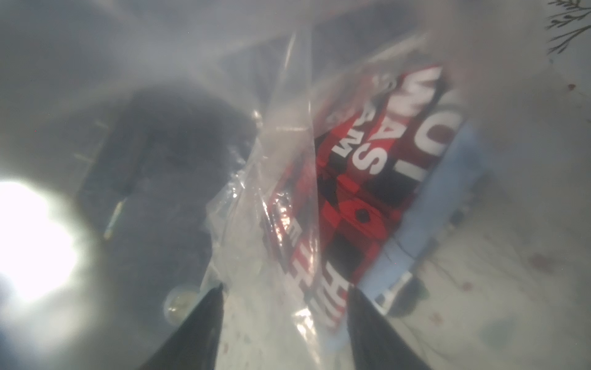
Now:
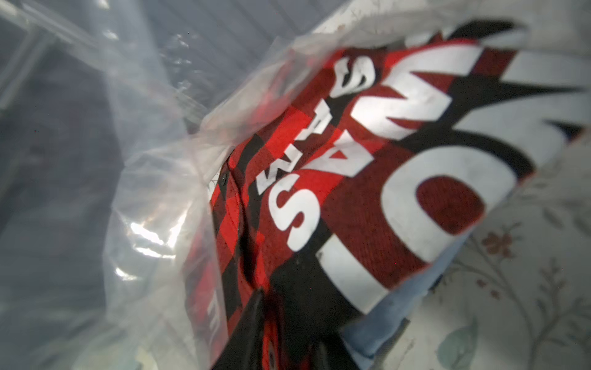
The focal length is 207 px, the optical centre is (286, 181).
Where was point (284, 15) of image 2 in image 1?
[356, 33]
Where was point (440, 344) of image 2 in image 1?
[479, 325]
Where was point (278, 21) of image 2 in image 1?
[349, 38]
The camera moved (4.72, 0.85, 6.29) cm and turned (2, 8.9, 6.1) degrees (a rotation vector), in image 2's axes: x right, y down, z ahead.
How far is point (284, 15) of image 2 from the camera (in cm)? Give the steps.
Same point in image 1: (356, 33)
Lens distortion: small, but non-square pixels can throw off triangulation
Estimated depth ≈ 36.5 cm
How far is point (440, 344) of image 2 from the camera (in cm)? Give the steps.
Same point in image 1: (479, 325)
Lens distortion: small, but non-square pixels can throw off triangulation
Estimated depth ≈ 12.1 cm
